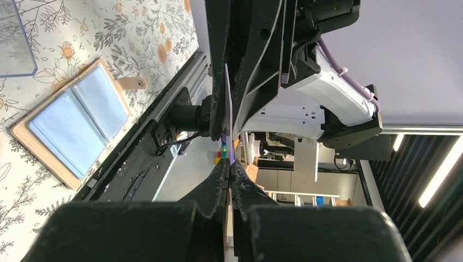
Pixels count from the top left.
Would you mind estimating how wide the card holder at [61, 125] is? Answer in millimeters. No need to be exact. Leave out the unit. 64
What is the length of the card holder at [61, 125] at its widest or tallest, whichever is longer? Answer in millimeters. No need to be exact. Leave out the unit. 92
Work out how far the card holder at [61, 125] is from the camera's viewpoint. Answer in millimeters. No need to be exact. Leave out the unit. 276
